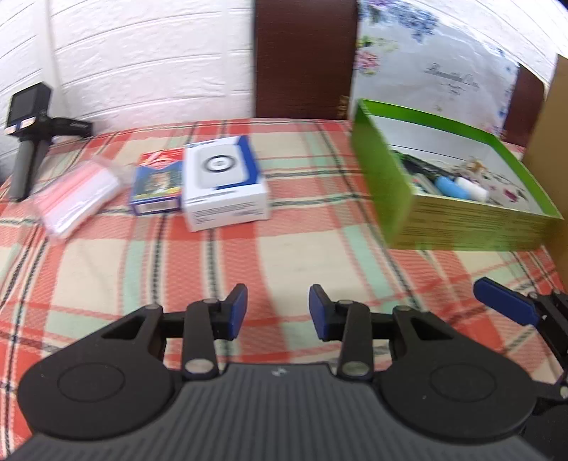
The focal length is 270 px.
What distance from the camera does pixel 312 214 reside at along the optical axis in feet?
0.83

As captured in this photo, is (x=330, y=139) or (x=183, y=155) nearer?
(x=183, y=155)

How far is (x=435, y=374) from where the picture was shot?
51mm

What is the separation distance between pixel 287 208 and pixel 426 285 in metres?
0.15

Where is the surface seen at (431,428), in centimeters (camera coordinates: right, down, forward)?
(3.1, 4.1, 3.6)

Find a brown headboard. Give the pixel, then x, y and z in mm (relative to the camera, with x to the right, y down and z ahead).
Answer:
(305, 57), at (46, -274, 357)

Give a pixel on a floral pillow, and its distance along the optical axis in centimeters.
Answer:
(437,71), 37.3 centimeters

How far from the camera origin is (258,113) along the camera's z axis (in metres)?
0.42

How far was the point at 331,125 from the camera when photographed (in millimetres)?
405

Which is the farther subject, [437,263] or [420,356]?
[437,263]

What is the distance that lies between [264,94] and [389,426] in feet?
1.47

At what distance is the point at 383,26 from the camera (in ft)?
1.03

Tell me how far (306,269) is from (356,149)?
0.656ft

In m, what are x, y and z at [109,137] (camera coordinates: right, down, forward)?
(-0.282, -0.155, 0.364)

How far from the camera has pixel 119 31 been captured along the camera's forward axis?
279 mm

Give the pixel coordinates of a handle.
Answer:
(26, 168)

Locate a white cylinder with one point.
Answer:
(475, 192)

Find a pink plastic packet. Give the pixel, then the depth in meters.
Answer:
[75,199], 0.213 meters

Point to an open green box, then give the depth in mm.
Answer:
(383,177), 238 mm

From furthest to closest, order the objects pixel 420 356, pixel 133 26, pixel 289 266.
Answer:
1. pixel 133 26
2. pixel 289 266
3. pixel 420 356

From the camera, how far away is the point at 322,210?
0.26 metres

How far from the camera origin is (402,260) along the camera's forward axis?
0.715 feet

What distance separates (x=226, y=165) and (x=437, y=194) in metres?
0.23
